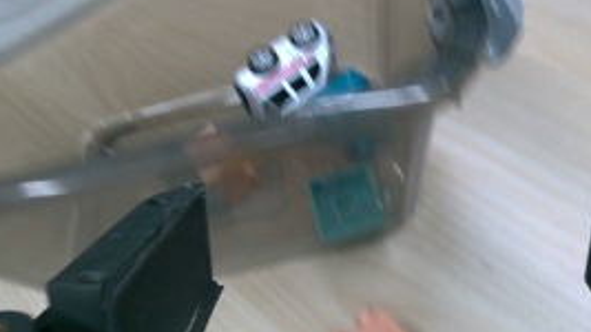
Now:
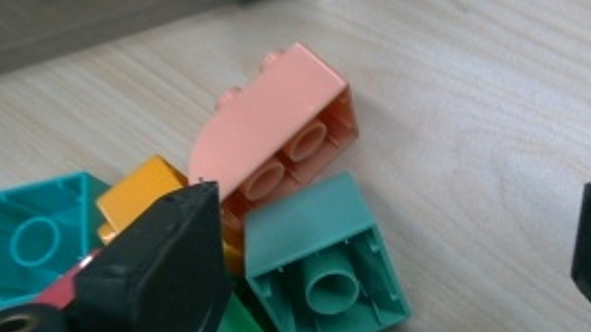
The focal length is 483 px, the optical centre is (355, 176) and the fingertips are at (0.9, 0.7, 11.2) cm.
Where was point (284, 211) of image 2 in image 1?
out of view
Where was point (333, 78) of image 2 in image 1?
out of view
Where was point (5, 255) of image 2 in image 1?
out of view
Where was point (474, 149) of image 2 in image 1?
out of view
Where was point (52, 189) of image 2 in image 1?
out of view
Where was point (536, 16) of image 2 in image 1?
[537, 278]
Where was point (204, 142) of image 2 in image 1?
out of view
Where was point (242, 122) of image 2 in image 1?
out of view
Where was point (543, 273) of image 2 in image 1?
out of view
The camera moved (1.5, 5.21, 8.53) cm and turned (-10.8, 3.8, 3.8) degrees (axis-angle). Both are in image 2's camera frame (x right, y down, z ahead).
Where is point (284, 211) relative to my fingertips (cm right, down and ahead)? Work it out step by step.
In image 1: out of view, so can't triangulate
Depth ≈ 12.2 cm
Right of the camera = (x − centre x) × depth ÷ focal length = (284 − 355) × 12.2 ÷ 483 = -1.8 cm
Down from the camera = (y − centre y) × depth ÷ focal length = (211 − 176) × 12.2 ÷ 483 = 0.9 cm
Offset = (right, down, depth) − fingertips = (-1.8, 0.9, 12.2) − (0.9, 0.7, 11.2) = (-2.7, 0.2, 1.0) cm
Between the fingers? maybe
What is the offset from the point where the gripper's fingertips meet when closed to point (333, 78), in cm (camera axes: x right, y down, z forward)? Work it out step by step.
In image 1: out of view, so can't triangulate
Depth ≈ 12.2 cm
Right of the camera = (x − centre x) × depth ÷ focal length = (333 − 355) × 12.2 ÷ 483 = -0.6 cm
Down from the camera = (y − centre y) × depth ÷ focal length = (78 − 176) × 12.2 ÷ 483 = -2.5 cm
Offset = (right, down, depth) − fingertips = (-0.6, -2.5, 12.2) − (0.9, 0.7, 11.2) = (-1.5, -3.2, 1.0) cm
Between the fingers? no
